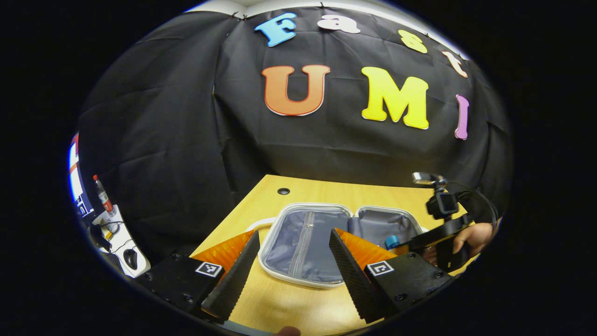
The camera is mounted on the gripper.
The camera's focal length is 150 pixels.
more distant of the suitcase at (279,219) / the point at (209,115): The point at (209,115).
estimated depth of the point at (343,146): 23.8 inches.
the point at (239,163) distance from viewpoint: 28.2 inches.
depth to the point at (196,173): 22.5 inches.
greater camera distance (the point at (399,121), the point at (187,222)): The point at (187,222).
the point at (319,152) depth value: 25.2 inches.
